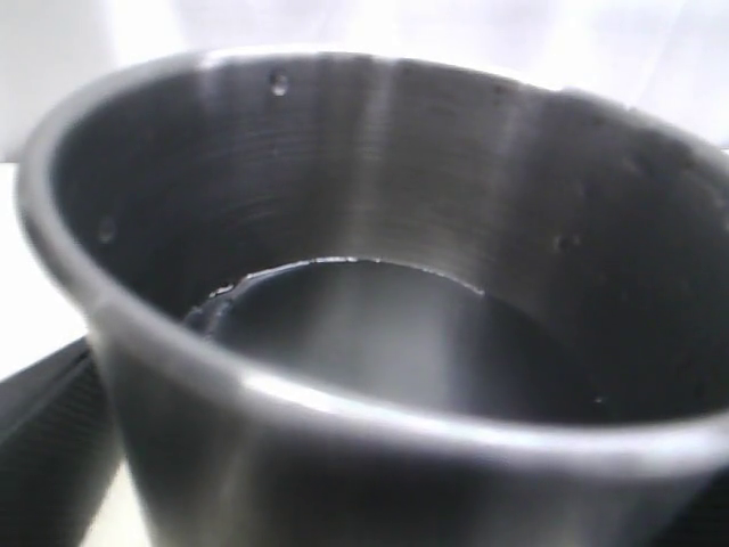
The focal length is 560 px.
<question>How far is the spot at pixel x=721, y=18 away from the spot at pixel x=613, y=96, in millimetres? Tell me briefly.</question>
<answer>Close to 104 millimetres.</answer>
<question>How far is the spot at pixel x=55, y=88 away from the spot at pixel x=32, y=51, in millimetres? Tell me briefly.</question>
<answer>Close to 23 millimetres.</answer>
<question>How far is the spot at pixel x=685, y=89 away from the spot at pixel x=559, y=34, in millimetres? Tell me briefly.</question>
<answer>Close to 148 millimetres.</answer>
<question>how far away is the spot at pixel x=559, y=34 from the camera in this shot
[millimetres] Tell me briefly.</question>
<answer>Its depth is about 424 millimetres.</answer>
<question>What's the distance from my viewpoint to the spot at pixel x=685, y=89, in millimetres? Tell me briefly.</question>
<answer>490 millimetres, roughly.</answer>
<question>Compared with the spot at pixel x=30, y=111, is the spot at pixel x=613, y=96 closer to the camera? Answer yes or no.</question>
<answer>No</answer>
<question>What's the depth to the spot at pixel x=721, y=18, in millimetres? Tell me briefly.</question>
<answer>About 461 millimetres from the camera.</answer>
